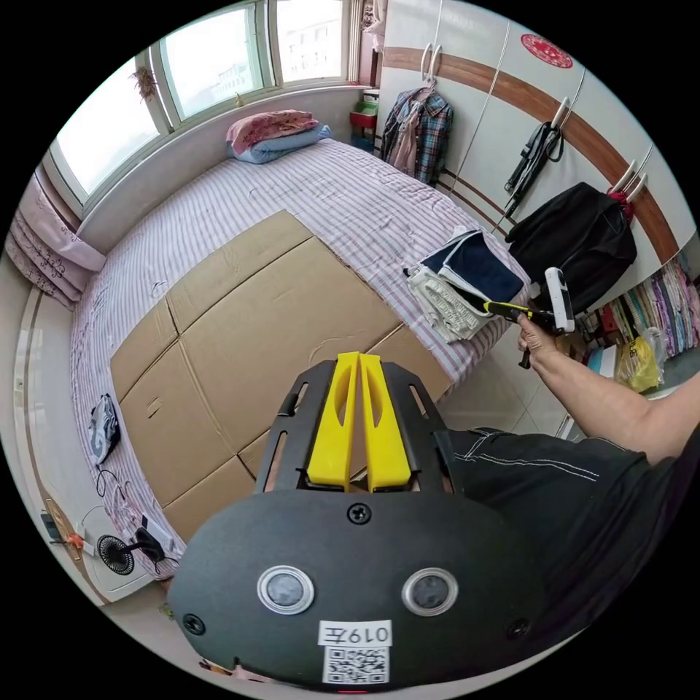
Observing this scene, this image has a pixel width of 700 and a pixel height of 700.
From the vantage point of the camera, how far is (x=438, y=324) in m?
0.820

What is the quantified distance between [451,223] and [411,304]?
702 millimetres

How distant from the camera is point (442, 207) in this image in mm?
1072

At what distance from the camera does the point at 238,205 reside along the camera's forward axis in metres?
1.003

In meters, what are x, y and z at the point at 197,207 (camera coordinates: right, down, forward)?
(-1.196, -1.133, 1.025)

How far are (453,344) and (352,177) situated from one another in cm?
131.1

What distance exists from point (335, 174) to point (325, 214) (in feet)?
1.705

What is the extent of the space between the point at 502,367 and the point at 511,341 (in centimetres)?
33.5

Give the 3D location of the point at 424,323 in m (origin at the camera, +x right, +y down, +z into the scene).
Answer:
(0.300, -0.141, 0.835)

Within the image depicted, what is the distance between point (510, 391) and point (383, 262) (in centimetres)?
167.9

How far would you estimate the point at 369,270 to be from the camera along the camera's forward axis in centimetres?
89.0

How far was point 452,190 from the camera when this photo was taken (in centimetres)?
168.4

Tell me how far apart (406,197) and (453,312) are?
92.7 cm

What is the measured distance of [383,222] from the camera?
99.0 cm

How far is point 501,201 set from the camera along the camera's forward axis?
53.96 inches

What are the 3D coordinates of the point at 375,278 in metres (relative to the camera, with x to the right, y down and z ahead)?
(0.097, -0.348, 0.878)

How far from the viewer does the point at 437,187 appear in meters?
1.758

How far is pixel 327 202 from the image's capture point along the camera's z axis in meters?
1.017
